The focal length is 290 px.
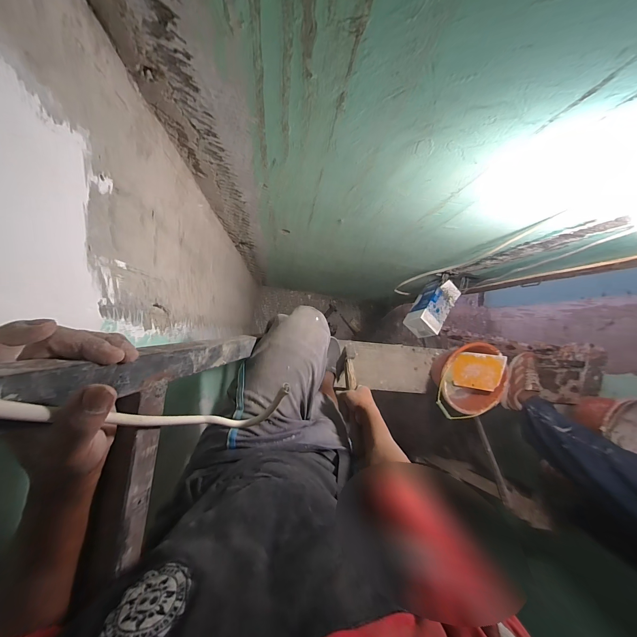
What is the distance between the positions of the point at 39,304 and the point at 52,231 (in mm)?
73

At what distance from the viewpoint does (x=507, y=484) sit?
64.00 inches

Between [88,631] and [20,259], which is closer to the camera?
[88,631]

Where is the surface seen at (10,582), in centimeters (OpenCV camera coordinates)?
(-25.8, 22.1, 24.0)

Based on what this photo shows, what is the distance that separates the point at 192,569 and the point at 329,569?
0.106 m

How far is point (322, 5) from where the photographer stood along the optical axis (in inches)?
10.45

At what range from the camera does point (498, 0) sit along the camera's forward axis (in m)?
0.243

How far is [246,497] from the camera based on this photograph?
330mm

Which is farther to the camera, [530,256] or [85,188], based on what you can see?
[530,256]

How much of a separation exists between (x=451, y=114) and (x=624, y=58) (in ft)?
0.507

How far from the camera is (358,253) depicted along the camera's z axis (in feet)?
3.473

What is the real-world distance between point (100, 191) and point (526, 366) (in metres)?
1.686

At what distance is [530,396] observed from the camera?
1295mm

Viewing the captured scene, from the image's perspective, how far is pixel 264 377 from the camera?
52.4cm

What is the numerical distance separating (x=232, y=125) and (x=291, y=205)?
10.70 inches

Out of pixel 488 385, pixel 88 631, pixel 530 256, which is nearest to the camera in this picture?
pixel 88 631

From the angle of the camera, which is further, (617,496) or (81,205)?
(617,496)

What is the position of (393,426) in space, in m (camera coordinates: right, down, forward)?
(0.656, 0.951, 2.506)

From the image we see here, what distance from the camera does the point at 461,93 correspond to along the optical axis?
33.7cm

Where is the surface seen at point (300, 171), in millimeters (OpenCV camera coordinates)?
(-36, -286, 556)

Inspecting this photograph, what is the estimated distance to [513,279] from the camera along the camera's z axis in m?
1.054

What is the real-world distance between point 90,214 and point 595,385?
8.010 ft

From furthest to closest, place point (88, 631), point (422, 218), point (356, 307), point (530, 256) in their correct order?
point (356, 307) → point (530, 256) → point (422, 218) → point (88, 631)
